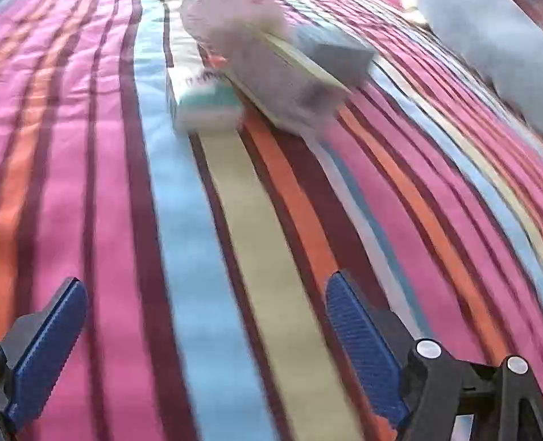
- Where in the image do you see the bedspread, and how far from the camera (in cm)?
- (70, 175), 18.9 cm
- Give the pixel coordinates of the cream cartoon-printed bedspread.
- The camera can't see the cream cartoon-printed bedspread from here.
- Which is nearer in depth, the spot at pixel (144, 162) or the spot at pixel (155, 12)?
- The spot at pixel (144, 162)
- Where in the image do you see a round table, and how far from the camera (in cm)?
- I can't see the round table here.
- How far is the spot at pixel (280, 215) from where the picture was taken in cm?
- 20.9 cm
